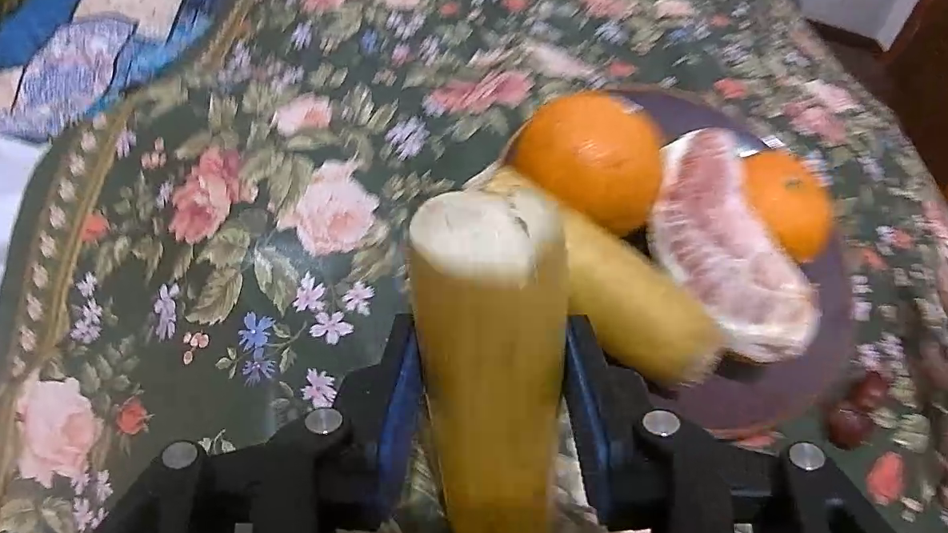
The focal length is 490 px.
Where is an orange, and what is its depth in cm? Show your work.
Pixel: (590, 149)
Endpoints: (534, 115), (659, 190)
Apparent size = sqrt((659 - 534)^2 + (190 - 115)^2) = 146 px
Actual size ≈ 5.9 cm
Depth = focal length * actual size / apparent size = 490 * 5.9 / 146 = 19.8 cm
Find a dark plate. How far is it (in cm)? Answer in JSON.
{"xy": [745, 398], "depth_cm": 17.4}
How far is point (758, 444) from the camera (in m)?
0.17
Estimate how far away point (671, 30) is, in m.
0.39
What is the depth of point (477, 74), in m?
0.32
